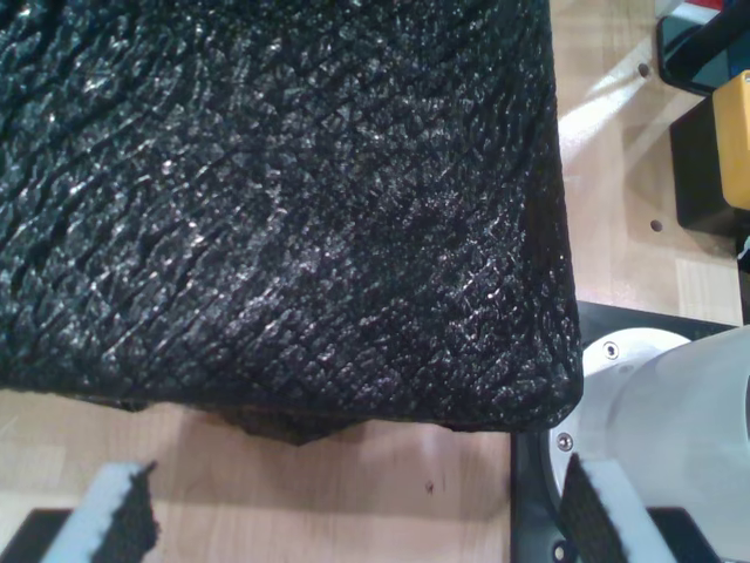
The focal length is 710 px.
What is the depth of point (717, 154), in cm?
37.9
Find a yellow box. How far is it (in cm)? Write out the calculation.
Pixel: (730, 100)
Endpoints: (731, 80), (731, 205)
Size in pixels = 205 - 80 = 125 px
Physical size ≈ 6.5 cm
Distance from the camera = focal length * physical size / size in pixels = 710 * 6.5 / 125 = 36.9 cm
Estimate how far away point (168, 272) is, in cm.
21.1
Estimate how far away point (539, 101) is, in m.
0.290
